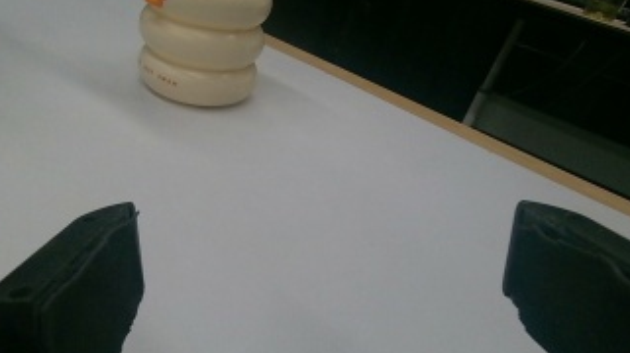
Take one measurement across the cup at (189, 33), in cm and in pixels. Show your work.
Physical size: about 9.6 cm
Edges: (142, 33), (263, 33)
Apparent size = 263 - 142 = 121 px
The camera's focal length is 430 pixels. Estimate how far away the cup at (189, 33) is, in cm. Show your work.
Depth = focal length * physical size / apparent size = 430 * 9.6 / 121 = 34.1 cm
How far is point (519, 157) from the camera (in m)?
0.473
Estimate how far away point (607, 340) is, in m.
0.066
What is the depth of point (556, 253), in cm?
7.5
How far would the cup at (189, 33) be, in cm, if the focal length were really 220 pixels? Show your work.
Depth = focal length * physical size / apparent size = 220 * 9.6 / 121 = 17.5 cm
